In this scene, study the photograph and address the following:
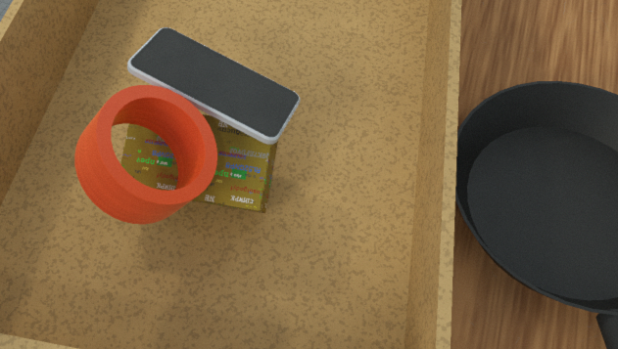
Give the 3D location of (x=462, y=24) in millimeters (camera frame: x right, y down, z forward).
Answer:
(178, -174, 726)

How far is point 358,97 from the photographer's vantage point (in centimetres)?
65.8

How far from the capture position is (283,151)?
0.616 metres

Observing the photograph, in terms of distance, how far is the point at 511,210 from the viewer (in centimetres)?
59.7

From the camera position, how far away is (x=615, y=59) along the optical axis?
0.712 meters

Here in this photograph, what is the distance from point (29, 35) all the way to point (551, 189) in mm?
518

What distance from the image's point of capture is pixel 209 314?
526mm

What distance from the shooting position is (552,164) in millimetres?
627

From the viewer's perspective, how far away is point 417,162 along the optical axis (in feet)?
2.030

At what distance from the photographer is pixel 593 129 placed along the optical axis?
64.4cm

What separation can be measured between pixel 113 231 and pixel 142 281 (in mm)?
58

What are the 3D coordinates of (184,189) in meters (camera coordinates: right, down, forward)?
(-0.092, 0.011, 0.456)

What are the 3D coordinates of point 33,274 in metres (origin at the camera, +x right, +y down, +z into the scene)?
(-0.241, 0.088, 0.533)

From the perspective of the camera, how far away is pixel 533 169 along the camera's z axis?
2.043ft
